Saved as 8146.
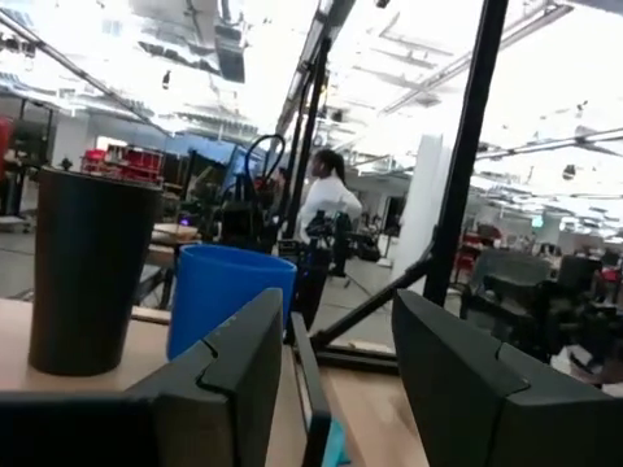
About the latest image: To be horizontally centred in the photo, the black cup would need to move right.
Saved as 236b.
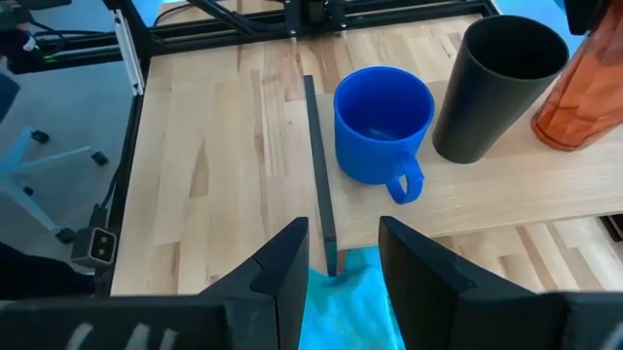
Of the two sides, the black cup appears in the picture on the right.
